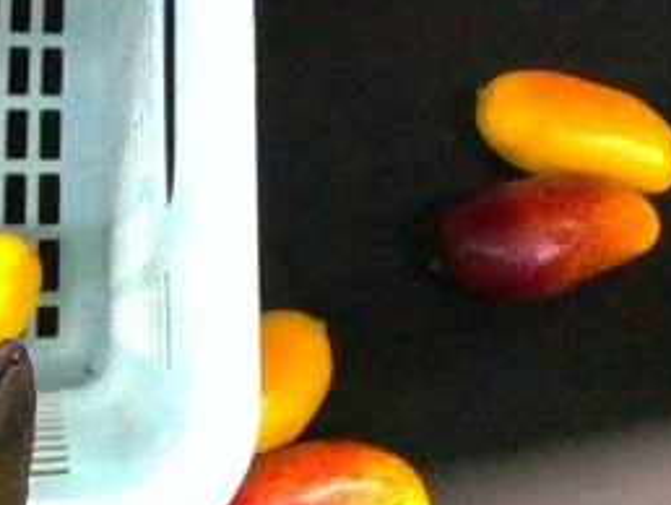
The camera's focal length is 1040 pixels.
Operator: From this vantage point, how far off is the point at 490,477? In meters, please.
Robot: 0.499
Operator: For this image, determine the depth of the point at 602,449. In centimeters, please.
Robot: 51.1
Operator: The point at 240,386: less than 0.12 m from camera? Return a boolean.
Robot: False
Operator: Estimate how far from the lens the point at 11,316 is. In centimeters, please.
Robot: 39.9
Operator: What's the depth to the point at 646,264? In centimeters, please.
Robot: 57.4
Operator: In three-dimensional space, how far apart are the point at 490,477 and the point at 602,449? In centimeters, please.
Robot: 5.9
